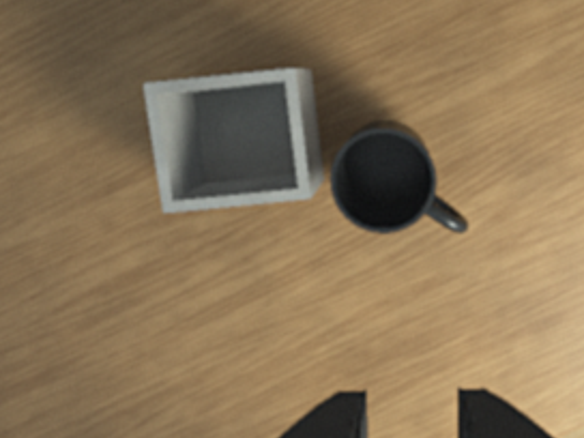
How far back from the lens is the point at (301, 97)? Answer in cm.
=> 42.2 cm
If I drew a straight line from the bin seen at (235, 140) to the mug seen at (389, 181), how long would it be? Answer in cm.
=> 12.2 cm
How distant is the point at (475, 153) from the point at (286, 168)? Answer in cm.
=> 14.6 cm
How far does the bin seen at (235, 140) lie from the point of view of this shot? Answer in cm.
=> 49.8 cm
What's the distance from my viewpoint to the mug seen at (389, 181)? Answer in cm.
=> 48.4 cm
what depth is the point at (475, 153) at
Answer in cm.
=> 47.2 cm
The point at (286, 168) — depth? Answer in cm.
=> 49.6 cm
